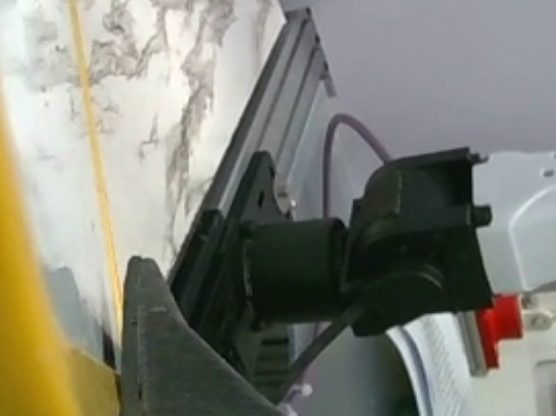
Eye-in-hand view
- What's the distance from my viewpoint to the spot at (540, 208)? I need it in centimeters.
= 42.1
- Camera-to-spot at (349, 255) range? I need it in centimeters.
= 45.8
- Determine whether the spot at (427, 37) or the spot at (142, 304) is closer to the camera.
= spot at (142, 304)
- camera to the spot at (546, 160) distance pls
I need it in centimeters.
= 44.0
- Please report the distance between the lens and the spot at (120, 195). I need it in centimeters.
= 38.1
